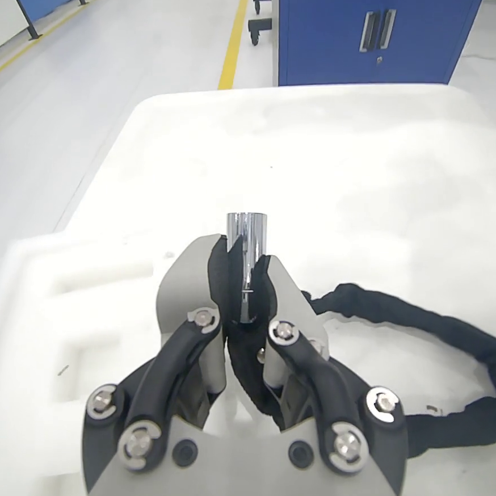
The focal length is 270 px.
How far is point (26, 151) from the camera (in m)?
1.59
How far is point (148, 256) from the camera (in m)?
0.27
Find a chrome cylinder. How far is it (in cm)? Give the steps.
Pixel: (246, 242)
Edge pixels: (246, 211), (246, 322)
Apparent span = 322 - 211 = 111 px
Physical span ≈ 5.0 cm
Distance from the camera = focal length × physical span / apparent span = 270 × 5.0 / 111 = 12.2 cm
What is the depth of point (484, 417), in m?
0.18
